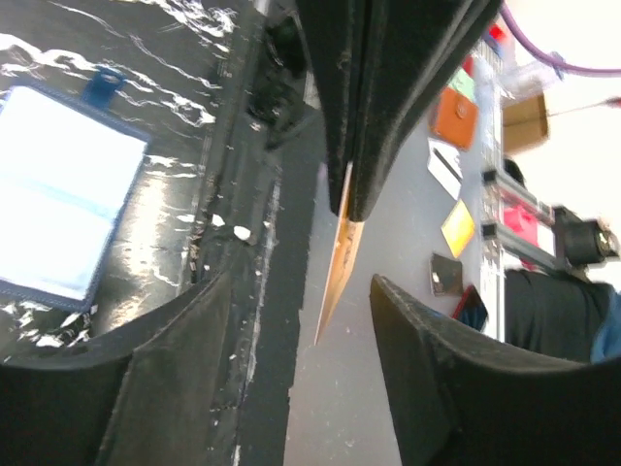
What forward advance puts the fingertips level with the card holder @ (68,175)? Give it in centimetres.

Approx. 14 cm.

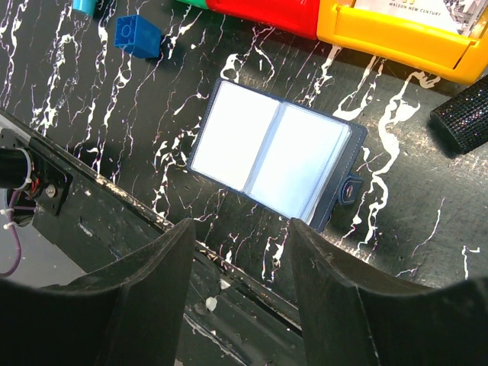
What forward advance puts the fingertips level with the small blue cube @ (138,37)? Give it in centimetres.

Approx. 25 cm.

